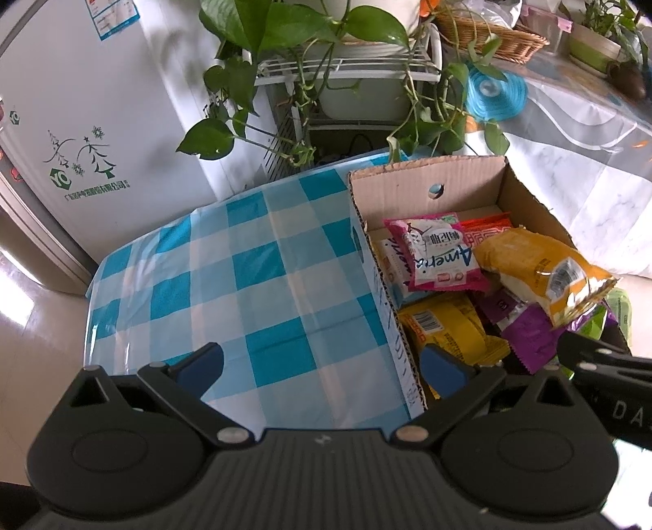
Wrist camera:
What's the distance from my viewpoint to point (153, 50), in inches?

8.6 inches from the camera.

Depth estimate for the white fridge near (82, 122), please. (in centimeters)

Its depth is about 28.9 centimeters.

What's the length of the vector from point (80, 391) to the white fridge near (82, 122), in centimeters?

43.0 centimeters or so.

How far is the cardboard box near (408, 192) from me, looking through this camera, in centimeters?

Depth: 28.7 centimeters.

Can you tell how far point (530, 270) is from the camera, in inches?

It's roughly 6.8 inches from the lens.

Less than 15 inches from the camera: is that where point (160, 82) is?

yes

